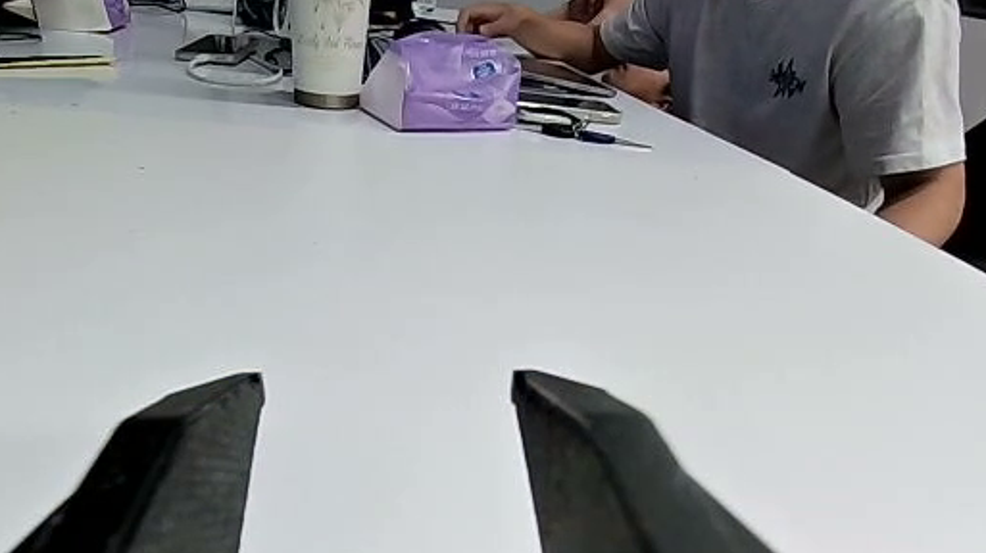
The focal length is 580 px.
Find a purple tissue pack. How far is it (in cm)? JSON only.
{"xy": [435, 79], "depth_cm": 47.9}
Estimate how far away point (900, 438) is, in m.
0.21
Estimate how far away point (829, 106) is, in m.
0.70
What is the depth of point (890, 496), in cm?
18.6
